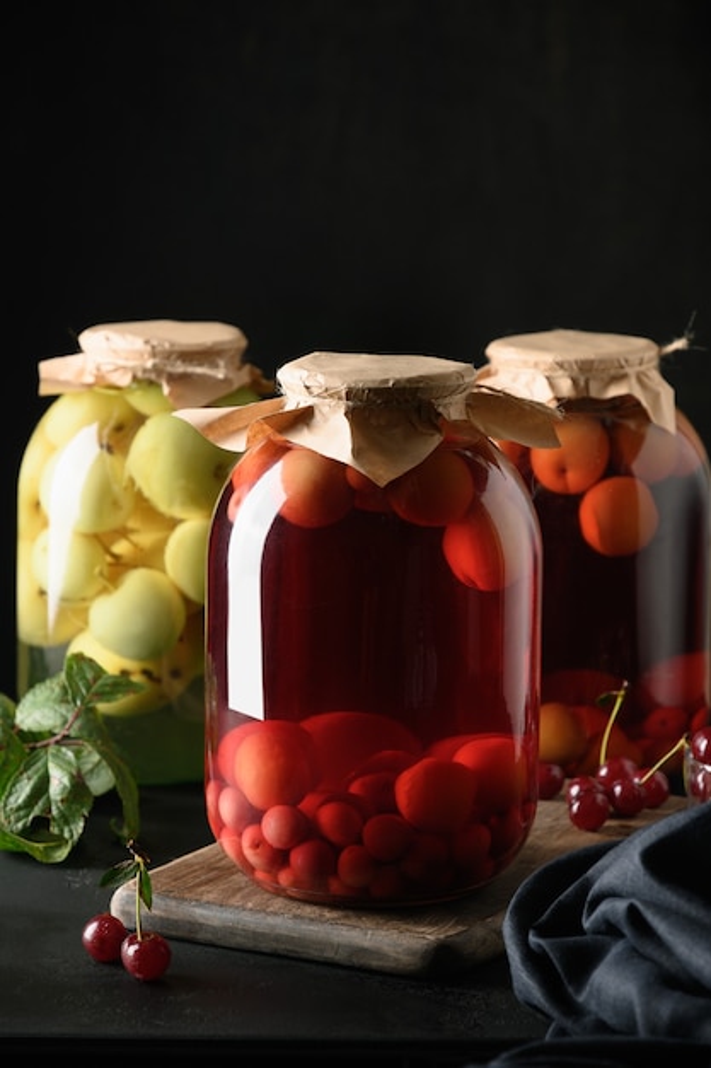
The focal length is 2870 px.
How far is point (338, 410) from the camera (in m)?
1.26
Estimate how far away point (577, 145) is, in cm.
177.7
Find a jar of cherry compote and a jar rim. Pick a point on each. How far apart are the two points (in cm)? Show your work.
Jar of cherry compote: at (372, 635), depth ≈ 126.2 cm
Jar rim: at (372, 376), depth ≈ 125.3 cm
Offset across the image ≈ 11.3 cm
Depth offset = 126.2 - 125.3 = 0.9 cm
Distance = sqrt(offset across the image^2 + depth offset^2) = sqrt(11.3^2 + 0.9^2) = 11.3 cm
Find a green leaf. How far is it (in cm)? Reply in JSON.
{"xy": [67, 795], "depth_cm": 138.0}
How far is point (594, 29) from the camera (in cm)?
175.1
